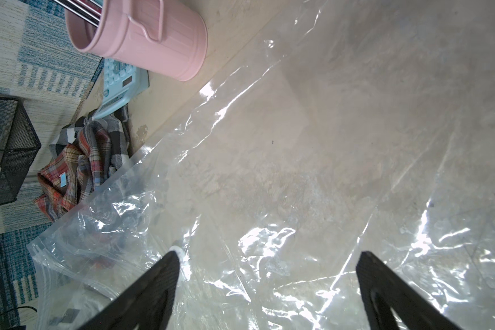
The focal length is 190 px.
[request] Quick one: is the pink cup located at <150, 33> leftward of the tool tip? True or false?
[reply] true
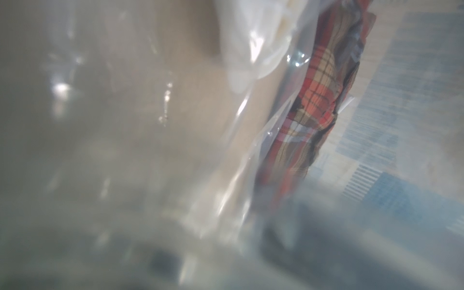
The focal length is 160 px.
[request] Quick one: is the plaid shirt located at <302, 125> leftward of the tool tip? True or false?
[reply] false
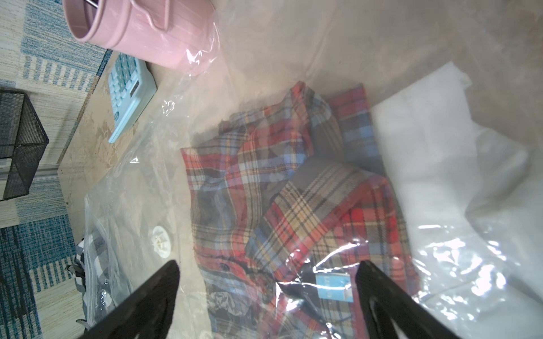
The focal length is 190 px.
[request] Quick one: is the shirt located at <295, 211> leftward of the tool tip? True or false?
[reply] false
